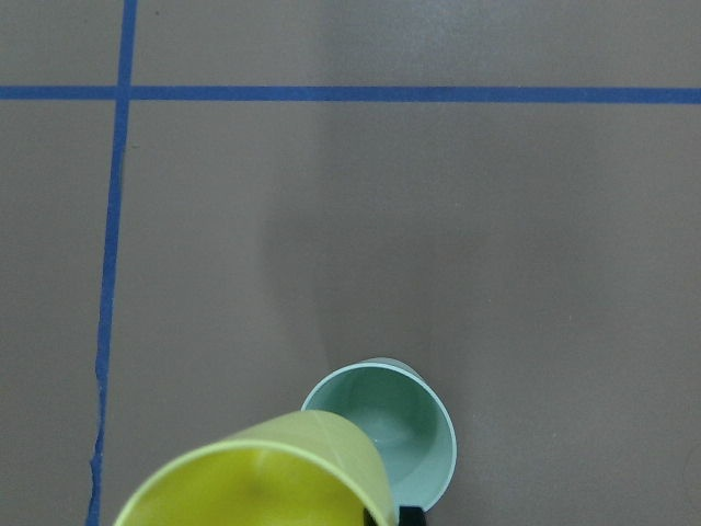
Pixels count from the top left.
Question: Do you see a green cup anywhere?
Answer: yes

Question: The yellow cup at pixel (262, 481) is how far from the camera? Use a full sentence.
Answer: Seen from the camera, the yellow cup at pixel (262, 481) lies at a depth of 177 millimetres.

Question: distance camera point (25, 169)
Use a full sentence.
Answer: The range from the camera to point (25, 169) is 355 millimetres.

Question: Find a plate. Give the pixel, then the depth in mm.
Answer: This photo doesn't show any plate.

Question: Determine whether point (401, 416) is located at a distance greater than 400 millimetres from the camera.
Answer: no

